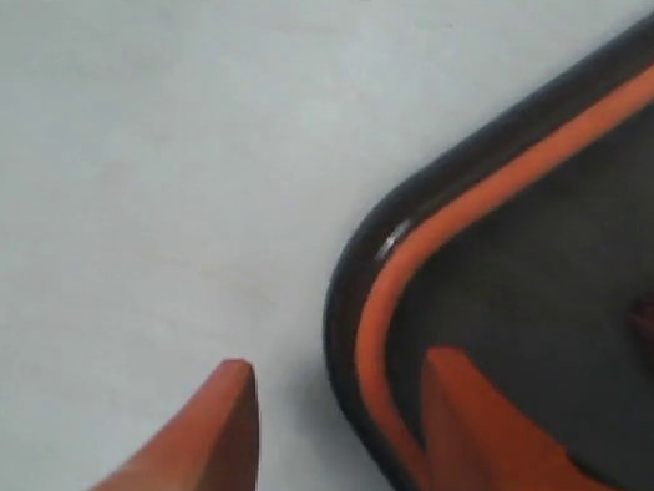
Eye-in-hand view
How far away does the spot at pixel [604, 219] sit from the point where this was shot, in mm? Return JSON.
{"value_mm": 147}
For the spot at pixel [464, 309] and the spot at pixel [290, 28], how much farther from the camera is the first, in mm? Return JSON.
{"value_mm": 25}
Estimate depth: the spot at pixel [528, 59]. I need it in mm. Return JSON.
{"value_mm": 133}
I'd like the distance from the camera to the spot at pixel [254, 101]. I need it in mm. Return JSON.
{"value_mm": 127}
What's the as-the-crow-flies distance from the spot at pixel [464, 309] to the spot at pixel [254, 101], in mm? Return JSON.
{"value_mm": 70}
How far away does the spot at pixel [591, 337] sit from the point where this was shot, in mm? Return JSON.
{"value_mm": 157}
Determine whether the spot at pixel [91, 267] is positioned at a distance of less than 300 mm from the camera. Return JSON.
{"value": true}
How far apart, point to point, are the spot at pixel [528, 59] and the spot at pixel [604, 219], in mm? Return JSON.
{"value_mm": 44}
